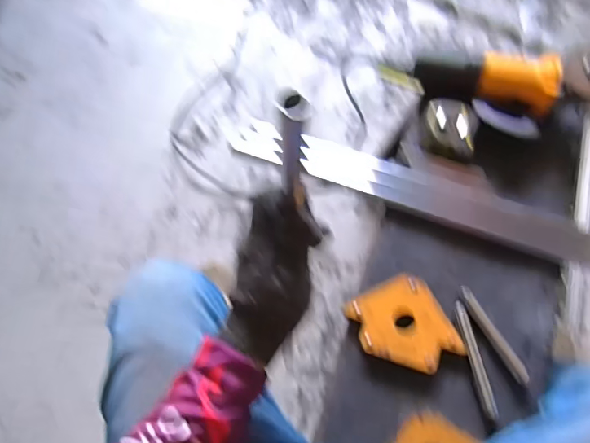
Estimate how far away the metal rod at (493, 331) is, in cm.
57.2
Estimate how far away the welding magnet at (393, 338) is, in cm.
57.5
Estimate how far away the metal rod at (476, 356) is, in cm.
56.9
